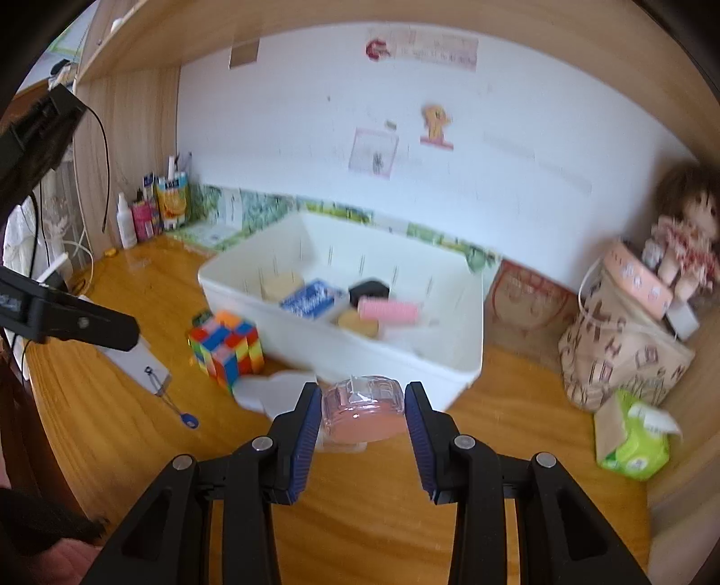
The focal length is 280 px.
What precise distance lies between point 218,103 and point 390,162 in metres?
0.41

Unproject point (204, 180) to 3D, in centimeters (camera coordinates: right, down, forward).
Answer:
(-38.1, -32.8, 52.4)

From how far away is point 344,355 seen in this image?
0.25 m

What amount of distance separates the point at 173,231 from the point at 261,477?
27.30 inches

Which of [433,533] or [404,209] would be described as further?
[404,209]

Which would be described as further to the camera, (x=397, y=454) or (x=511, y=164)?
(x=511, y=164)

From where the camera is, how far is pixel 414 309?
363 mm

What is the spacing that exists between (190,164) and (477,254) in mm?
678

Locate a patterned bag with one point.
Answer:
[626, 355]

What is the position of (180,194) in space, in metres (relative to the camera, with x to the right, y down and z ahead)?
(-0.431, -0.291, 0.499)

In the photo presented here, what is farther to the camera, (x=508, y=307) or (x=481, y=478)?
(x=508, y=307)

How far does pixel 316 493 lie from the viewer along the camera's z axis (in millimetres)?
199

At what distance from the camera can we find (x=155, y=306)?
339 mm

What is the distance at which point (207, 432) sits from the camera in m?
0.22

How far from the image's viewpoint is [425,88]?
0.29 meters

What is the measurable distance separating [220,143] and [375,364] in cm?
57.0

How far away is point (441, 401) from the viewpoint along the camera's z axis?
242 mm

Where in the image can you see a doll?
(684, 234)

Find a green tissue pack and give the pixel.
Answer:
[632, 438]

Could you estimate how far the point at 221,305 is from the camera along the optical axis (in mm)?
275
